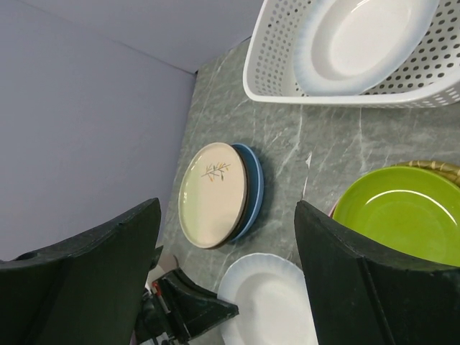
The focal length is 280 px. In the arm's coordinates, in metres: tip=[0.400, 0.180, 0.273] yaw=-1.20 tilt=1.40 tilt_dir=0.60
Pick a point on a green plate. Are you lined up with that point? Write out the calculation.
Green plate: pixel (405, 208)
Spot straight below the gripper: (420, 245)
Error right in the picture ≈ -0.004 m
Error up in the picture ≈ 0.038 m
Picture right, in the arm's axes = (cos(yaw), sin(yaw)) = (cos(-1.20), sin(-1.20)) = (0.362, -0.932)
Picture up, in the arm's axes = (-sin(yaw), cos(yaw)) = (0.932, 0.362)
Move = error right × picture right + error up × picture up = -0.004 × (0.362, -0.932) + 0.038 × (0.932, 0.362) = (0.034, 0.017) m
Goal = tip + move = (0.400, 0.180) + (0.034, 0.017) = (0.434, 0.197) m
Length of the move = √(0.034² + 0.017²) = 0.038 m
Lined up (within 0.02 m)? 0.038 ≥ 0.02, so no
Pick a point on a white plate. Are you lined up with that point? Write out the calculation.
White plate: pixel (353, 42)
Spot straight below the gripper: (420, 245)
Error right in the picture ≈ -0.024 m
Error up in the picture ≈ 0.297 m
Picture right, in the arm's axes = (cos(yaw), sin(yaw)) = (cos(-1.20), sin(-1.20)) = (0.362, -0.932)
Picture up, in the arm's axes = (-sin(yaw), cos(yaw)) = (0.932, 0.362)
Move = error right × picture right + error up × picture up = -0.024 × (0.362, -0.932) + 0.297 × (0.932, 0.362) = (0.268, 0.130) m
Goal = tip + move = (0.400, 0.180) + (0.268, 0.130) = (0.668, 0.310) m
Length of the move = √(0.268² + 0.130²) = 0.298 m
Lined up (within 0.02 m)? 0.298 ≥ 0.02, so no
